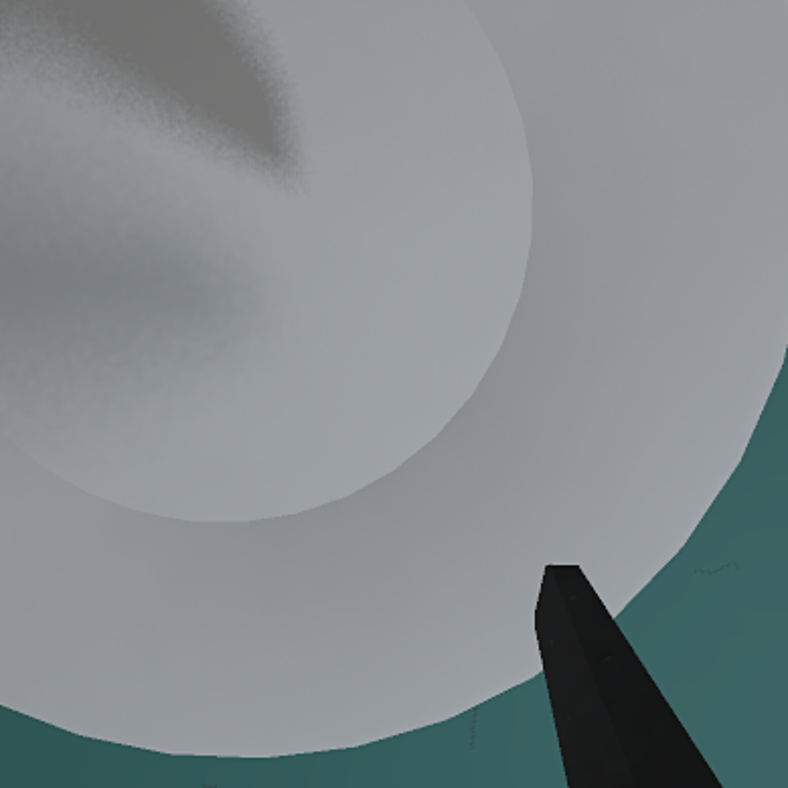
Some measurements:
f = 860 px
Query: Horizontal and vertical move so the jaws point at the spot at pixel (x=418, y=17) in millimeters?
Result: Right by 35 mm, up by 56 mm.
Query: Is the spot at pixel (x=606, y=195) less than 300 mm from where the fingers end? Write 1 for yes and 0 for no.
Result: 1
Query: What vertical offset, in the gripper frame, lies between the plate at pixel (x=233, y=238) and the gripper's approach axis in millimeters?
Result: Up by 10 mm.
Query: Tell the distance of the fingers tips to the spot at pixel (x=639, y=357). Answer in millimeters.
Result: 107 mm.
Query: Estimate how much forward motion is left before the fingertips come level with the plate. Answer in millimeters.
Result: 92 mm.
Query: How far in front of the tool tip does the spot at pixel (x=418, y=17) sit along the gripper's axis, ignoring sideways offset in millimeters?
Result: 108 mm.
